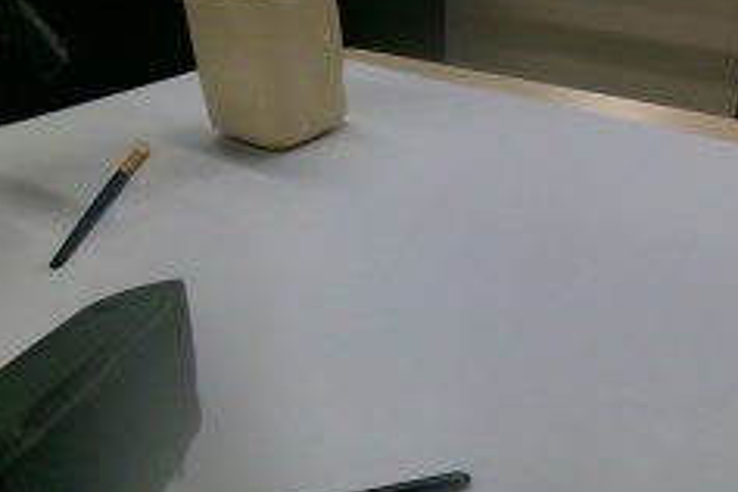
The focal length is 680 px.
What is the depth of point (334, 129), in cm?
51.0
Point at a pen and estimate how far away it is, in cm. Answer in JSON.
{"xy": [138, 157], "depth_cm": 46.8}
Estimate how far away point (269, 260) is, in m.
0.35
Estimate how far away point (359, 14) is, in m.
1.29
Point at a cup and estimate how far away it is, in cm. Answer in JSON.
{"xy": [260, 7], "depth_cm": 42.2}
